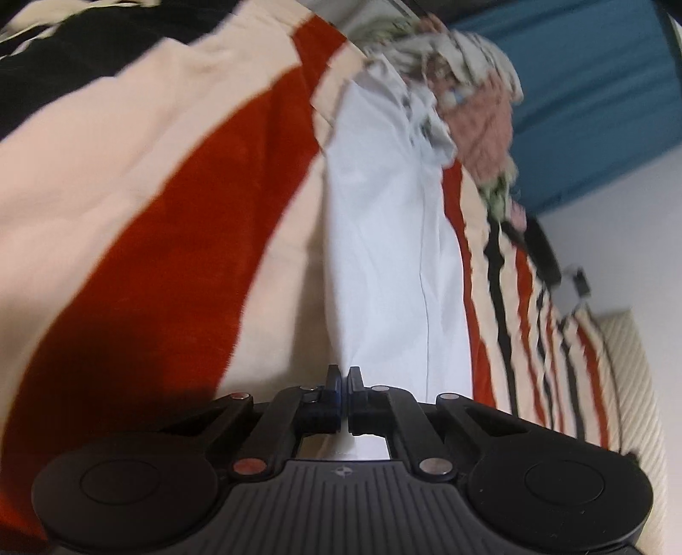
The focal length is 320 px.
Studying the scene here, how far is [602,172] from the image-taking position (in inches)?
60.66

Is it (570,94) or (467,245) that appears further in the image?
(570,94)

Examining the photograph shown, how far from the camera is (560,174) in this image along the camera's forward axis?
166.2 centimetres

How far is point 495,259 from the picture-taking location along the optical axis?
69.8cm

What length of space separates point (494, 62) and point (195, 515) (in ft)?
5.16

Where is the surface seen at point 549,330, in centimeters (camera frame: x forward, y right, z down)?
(101.4, 76.9, 11.8)

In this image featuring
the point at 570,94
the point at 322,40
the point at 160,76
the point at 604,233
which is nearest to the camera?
the point at 160,76

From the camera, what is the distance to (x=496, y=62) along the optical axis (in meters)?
0.98

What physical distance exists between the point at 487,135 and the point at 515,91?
33.3 centimetres

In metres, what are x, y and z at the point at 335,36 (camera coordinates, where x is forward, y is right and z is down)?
(0.428, -0.016, -0.471)

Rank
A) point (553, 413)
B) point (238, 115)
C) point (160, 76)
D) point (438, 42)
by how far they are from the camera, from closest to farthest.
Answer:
point (160, 76) → point (238, 115) → point (553, 413) → point (438, 42)

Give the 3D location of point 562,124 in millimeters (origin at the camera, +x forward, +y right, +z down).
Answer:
(1375, 1324, -1058)

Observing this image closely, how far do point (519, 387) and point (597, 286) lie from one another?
1461 millimetres

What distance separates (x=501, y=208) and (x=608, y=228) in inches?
37.70

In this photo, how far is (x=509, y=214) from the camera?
56.73 inches

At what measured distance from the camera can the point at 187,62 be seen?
16.1 centimetres

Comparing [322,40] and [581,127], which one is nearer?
[322,40]

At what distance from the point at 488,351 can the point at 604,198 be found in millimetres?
2058

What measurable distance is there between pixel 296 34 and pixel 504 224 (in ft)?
4.10

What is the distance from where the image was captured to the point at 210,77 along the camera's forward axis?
178mm

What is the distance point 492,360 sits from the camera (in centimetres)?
48.9

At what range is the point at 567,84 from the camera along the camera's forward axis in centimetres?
114.8

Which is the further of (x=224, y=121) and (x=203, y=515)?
(x=224, y=121)
